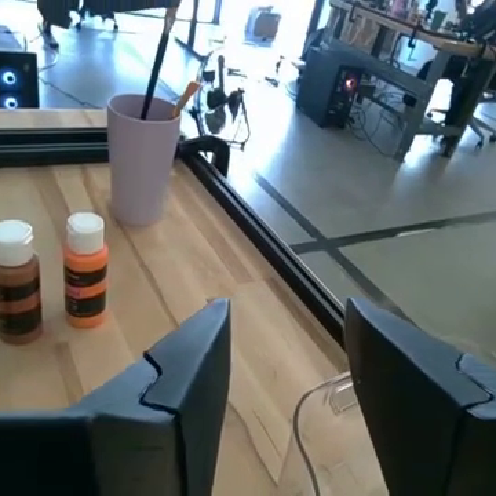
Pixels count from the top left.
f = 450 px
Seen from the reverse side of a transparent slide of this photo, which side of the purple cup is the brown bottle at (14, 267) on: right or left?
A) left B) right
B)
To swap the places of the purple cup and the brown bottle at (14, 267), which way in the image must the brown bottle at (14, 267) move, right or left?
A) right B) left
A)
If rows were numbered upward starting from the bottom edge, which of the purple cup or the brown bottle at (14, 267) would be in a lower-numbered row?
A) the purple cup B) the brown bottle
B)
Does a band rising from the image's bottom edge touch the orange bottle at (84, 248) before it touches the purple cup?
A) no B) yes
B)
